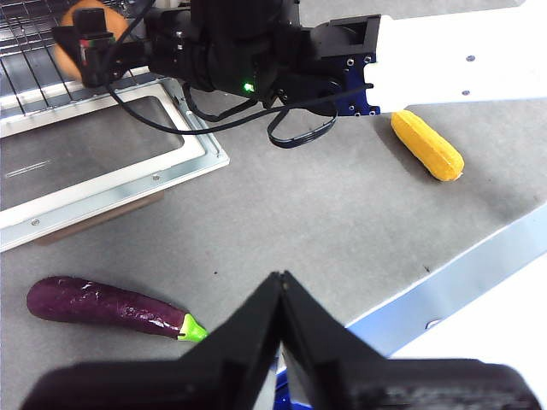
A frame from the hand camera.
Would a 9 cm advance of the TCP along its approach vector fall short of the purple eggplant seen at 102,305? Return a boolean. True
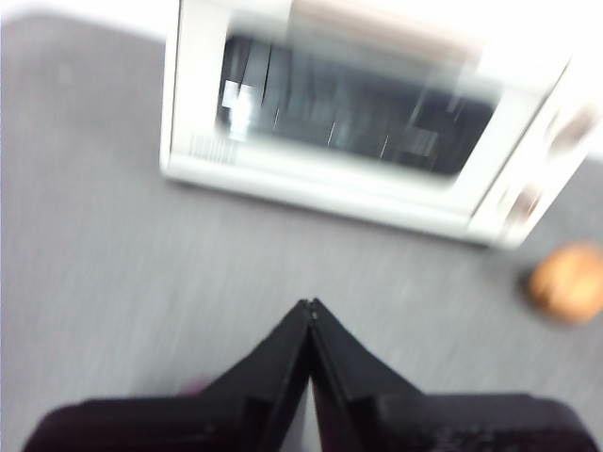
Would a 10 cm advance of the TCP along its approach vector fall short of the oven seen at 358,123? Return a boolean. True
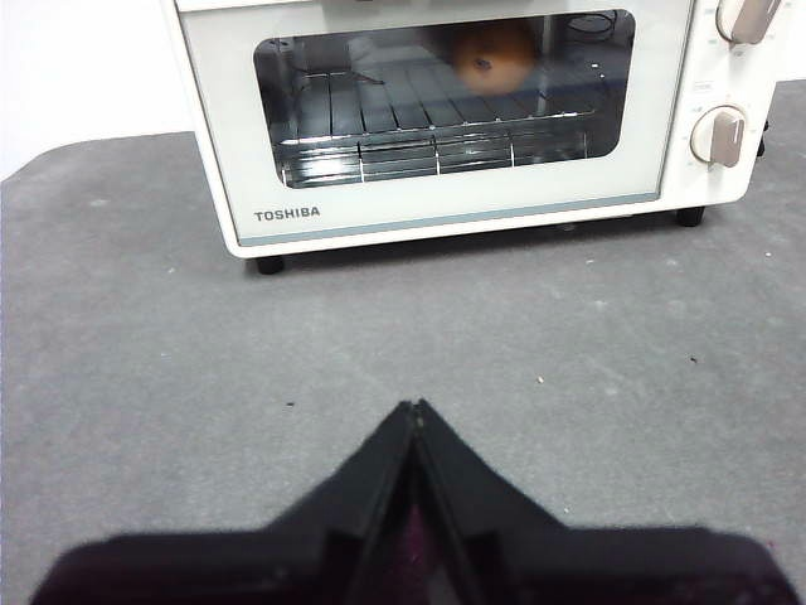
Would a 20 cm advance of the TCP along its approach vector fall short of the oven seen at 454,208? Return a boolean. True
